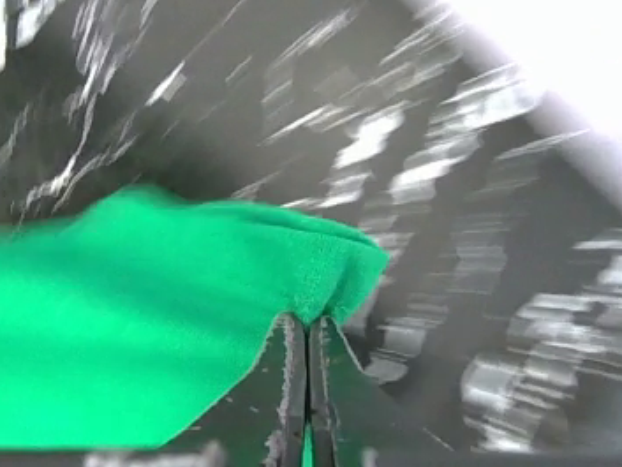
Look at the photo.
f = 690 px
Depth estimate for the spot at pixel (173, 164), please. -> 352 mm.
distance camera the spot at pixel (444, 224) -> 383 mm.
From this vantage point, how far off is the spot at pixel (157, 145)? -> 351 mm.
